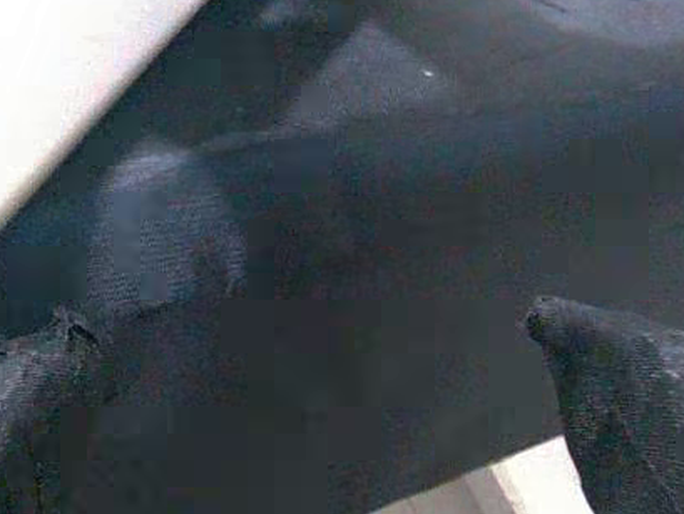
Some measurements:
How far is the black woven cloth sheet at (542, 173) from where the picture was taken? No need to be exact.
16 centimeters
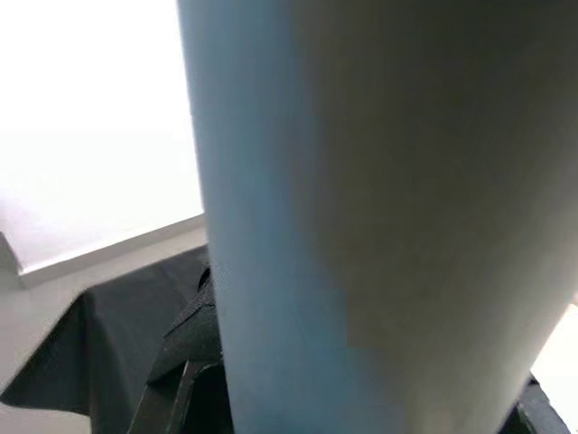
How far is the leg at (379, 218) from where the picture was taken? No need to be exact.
5 centimeters
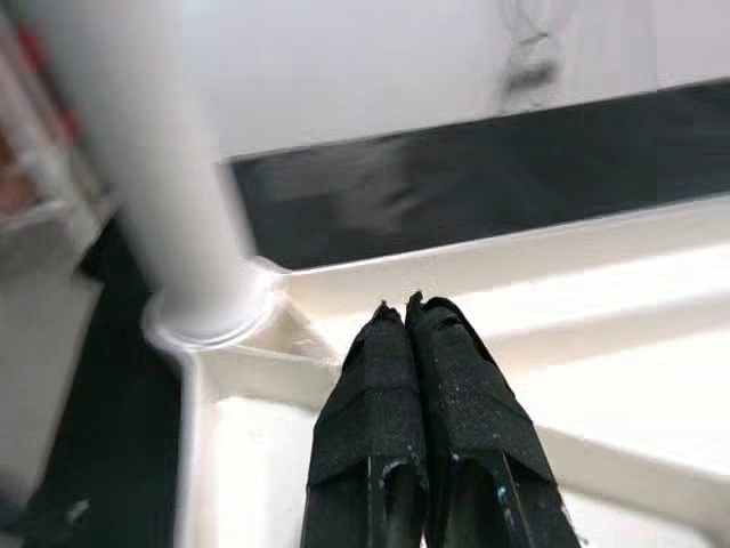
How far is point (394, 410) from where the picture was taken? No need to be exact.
7 centimeters
